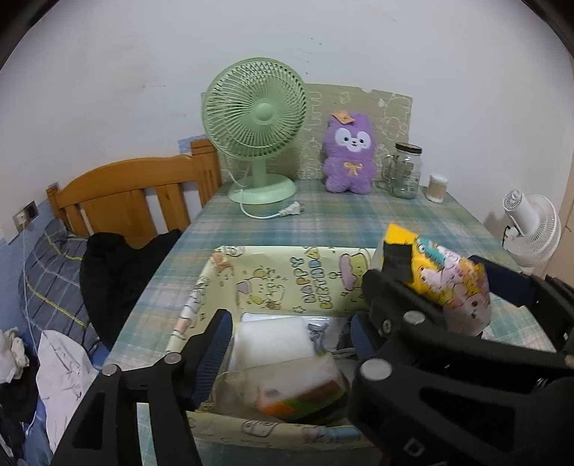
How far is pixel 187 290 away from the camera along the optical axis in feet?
0.96

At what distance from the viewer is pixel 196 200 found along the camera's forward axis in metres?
0.70

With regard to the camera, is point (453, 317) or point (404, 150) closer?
point (453, 317)

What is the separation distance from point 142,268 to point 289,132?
0.62 metres

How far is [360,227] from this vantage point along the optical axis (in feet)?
1.39

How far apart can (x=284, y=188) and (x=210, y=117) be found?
25.3 centimetres

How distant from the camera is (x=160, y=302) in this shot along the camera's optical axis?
274 millimetres

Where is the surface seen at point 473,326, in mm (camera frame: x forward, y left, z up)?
(82, -96, -45)

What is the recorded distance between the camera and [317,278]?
0.693 feet

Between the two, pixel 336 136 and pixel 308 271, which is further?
pixel 336 136

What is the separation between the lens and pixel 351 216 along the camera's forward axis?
0.46 m

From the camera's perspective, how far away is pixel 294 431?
0.08 m

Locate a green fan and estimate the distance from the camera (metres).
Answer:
(256, 116), 0.384 metres

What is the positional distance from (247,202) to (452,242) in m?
0.45

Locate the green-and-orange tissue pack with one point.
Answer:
(299,391)

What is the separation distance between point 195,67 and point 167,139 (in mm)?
237

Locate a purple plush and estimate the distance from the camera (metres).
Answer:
[349,153], 0.525 metres

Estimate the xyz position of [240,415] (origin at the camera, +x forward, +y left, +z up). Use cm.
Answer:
(14.4, 3.9, -15.0)

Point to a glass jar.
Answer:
(406, 170)

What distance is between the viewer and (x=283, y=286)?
0.22 metres

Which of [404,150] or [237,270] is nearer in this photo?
[237,270]
